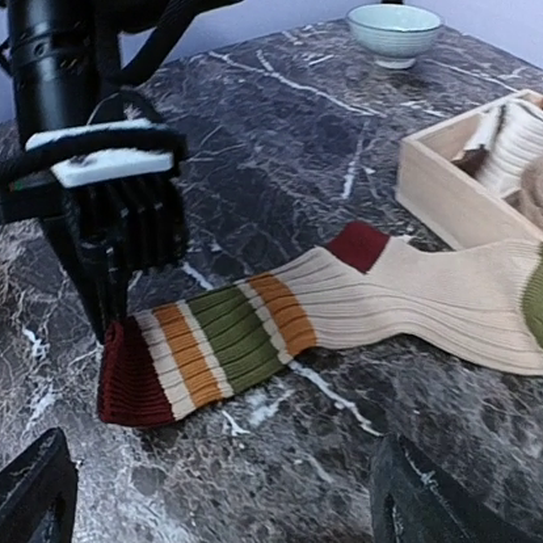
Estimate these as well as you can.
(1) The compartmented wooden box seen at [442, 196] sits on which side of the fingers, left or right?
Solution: right
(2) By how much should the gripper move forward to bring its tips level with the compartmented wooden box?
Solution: 184 millimeters
